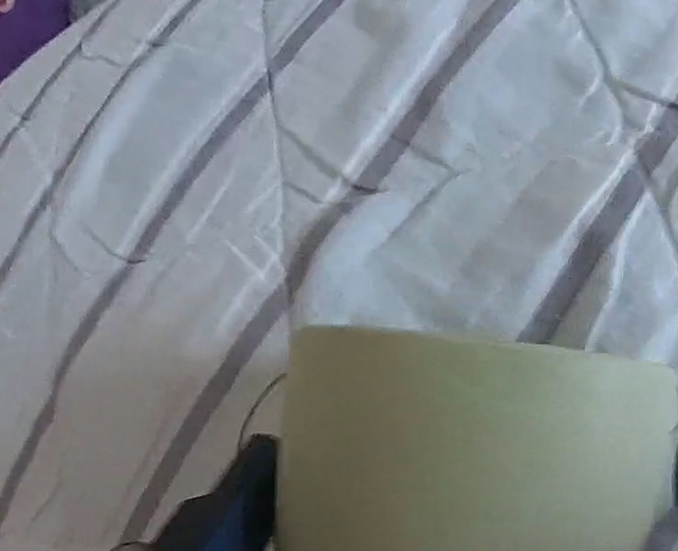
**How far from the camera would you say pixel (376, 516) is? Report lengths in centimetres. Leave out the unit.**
7.7

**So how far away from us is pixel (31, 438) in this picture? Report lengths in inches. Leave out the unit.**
7.7

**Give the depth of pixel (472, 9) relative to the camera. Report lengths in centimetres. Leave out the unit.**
17.3

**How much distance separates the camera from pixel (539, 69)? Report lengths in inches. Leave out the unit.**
6.3

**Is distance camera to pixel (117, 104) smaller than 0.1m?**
no

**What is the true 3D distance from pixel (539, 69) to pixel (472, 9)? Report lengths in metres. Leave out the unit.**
0.035

